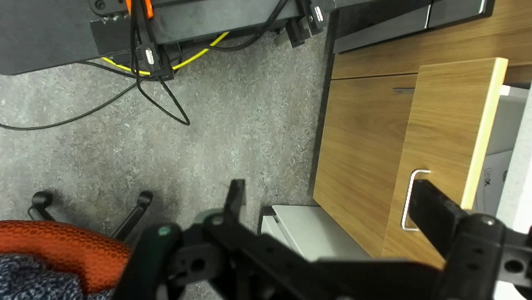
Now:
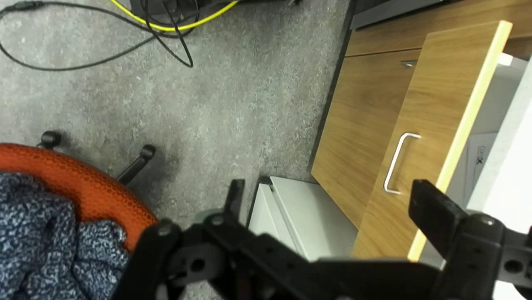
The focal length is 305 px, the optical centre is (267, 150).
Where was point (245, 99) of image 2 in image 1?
[237, 132]
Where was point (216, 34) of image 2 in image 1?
[201, 72]
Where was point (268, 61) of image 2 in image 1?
[255, 92]
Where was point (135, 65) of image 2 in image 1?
[122, 112]
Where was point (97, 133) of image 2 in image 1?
[89, 186]
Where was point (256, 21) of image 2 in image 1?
[239, 53]
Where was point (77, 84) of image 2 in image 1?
[64, 140]
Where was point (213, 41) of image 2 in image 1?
[198, 78]
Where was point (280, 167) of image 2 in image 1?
[281, 194]
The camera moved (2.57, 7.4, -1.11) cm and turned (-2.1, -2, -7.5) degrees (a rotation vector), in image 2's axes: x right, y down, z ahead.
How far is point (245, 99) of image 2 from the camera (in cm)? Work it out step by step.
Match in image 1: (237, 132)
Lens distortion: small
Corrected for the turn = (237, 132) rotated by (2.1, 2, 7.5) degrees = (251, 118)
Shift in y = 118 - 99 = 19 px
Pixels from centre = 118 - 150 = -32 px
Depth = (focal length * move down - pixels from centre * move ahead) / shift = (305 * 7.4 - (-32) * (-1.11)) / 19 = (2257 - 35.52) / 19 = 2221.48 / 19 = 116.9 cm
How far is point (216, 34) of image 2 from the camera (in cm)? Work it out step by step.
Match in image 1: (201, 72)
Lens distortion: small
Corrected for the turn = (201, 72) rotated by (2.1, 2, 7.5) degrees = (223, 53)
Shift in y = 53 - 34 = 19 px
Pixels from centre = 53 - 150 = -97 px
Depth = (focal length * move down - pixels from centre * move ahead) / shift = (305 * 7.4 - (-97) * (-1.11)) / 19 = (2257 - 107.67) / 19 = 2149.33 / 19 = 113.1 cm
